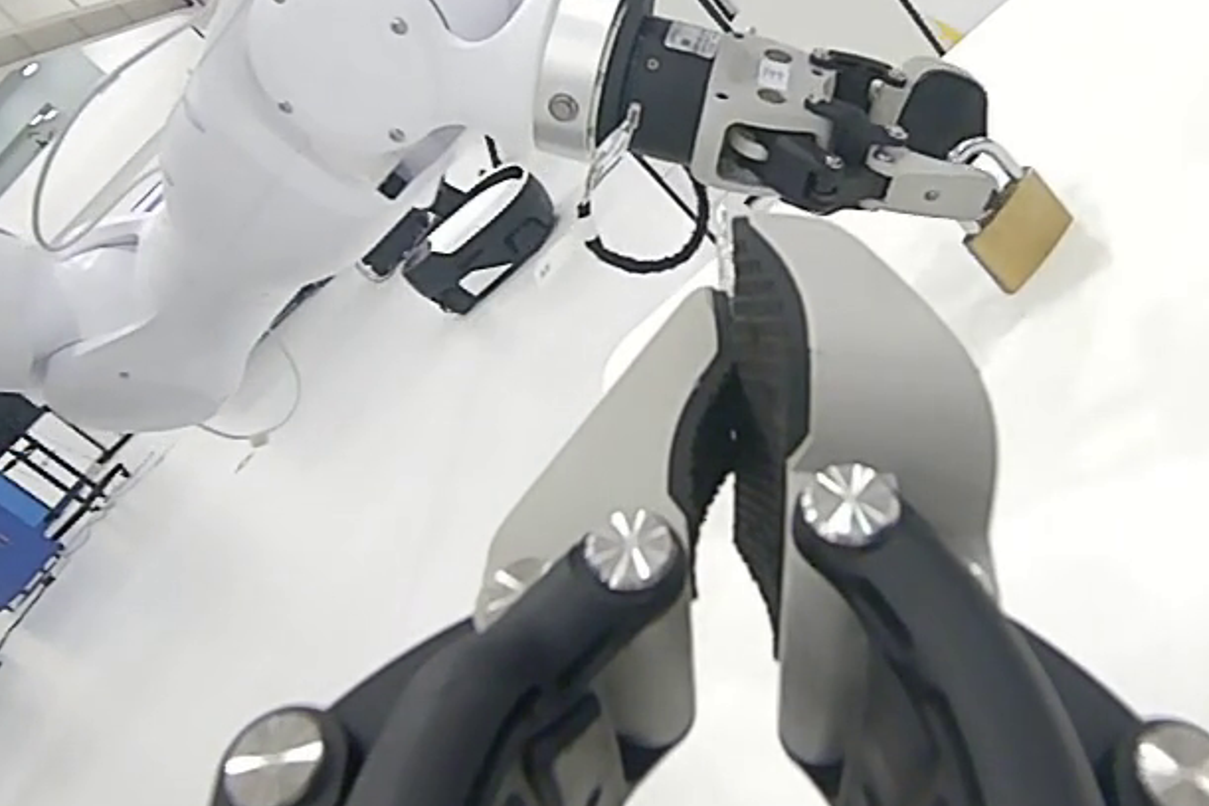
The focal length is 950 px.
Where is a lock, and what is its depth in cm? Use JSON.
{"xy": [1023, 232], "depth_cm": 40.6}
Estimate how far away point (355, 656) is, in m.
2.481
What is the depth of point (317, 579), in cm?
301.8
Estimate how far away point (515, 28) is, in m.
0.355
